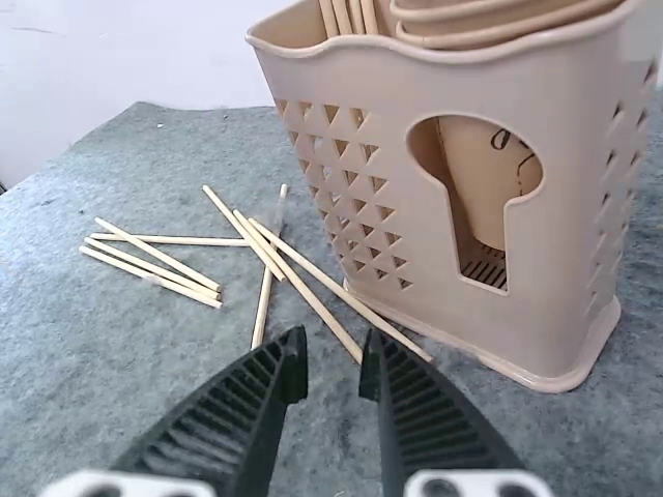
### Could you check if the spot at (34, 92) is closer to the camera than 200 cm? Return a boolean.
True

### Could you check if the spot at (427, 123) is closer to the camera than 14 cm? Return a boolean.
False

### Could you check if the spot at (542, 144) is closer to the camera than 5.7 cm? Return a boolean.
False

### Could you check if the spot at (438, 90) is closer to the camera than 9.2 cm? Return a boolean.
False

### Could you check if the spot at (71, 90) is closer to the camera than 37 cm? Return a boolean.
False

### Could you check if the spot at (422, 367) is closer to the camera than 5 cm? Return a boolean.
False

